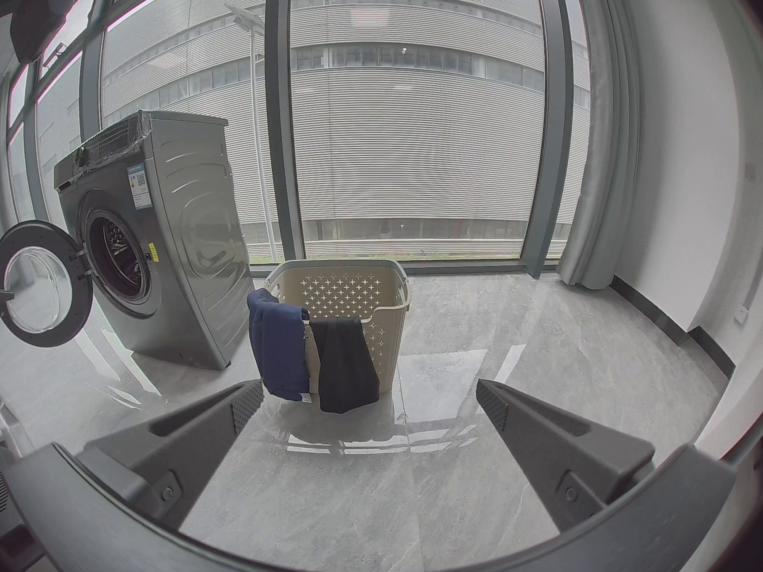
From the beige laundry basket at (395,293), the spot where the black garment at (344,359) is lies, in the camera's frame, 14 cm left, 13 cm down and 20 cm back.
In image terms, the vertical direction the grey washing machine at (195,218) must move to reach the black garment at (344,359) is down.
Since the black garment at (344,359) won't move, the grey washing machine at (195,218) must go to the right in the image to meet it.
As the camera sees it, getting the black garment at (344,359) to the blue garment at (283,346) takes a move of 14 cm left, 3 cm up and 2 cm back.
